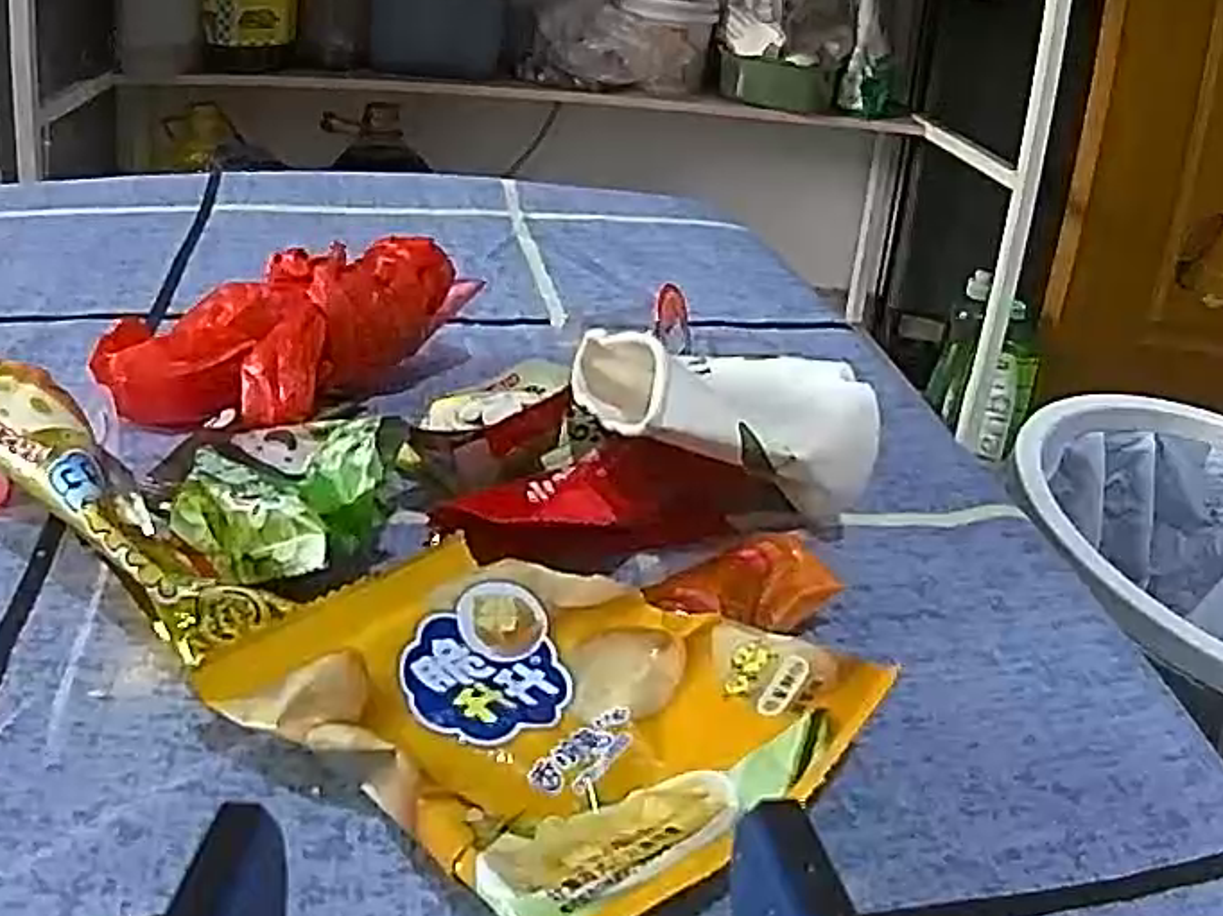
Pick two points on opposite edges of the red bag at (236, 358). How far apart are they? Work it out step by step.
Physical size ≈ 12.3 cm
Edges: (119, 409), (450, 267)
Apparent size = √((450 − 119)² + (409 − 267)²) = 360 px
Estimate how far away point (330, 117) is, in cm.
128.0
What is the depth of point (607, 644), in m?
0.25
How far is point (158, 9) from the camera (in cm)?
111.1
